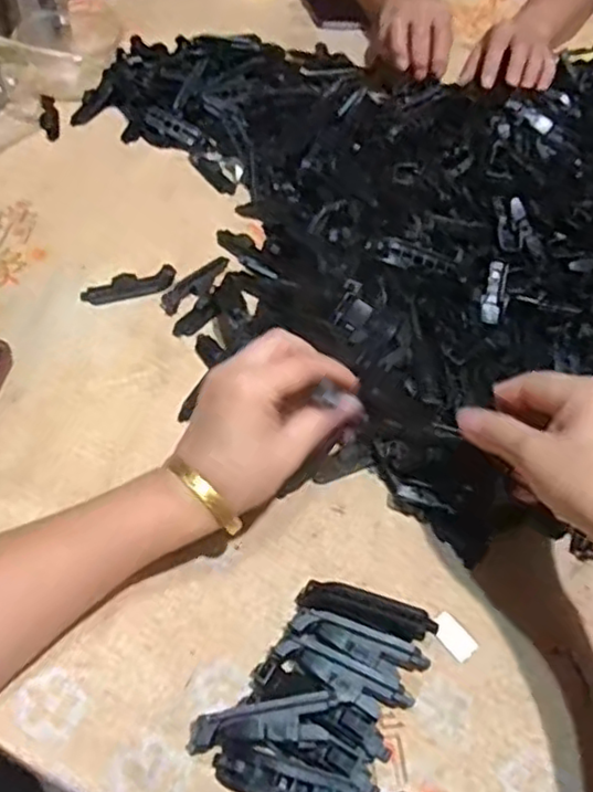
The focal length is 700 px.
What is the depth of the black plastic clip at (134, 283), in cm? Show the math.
Edges: (80, 296), (175, 276)
Actual size ~ 7.9 cm
Size in pixels = sqrt((175 - 80)**2 + (296 - 276)**2) = 97 px
Distance from the camera = focal length * actual size / size in pixels = 700 * 7.9 / 97 = 57.0 cm
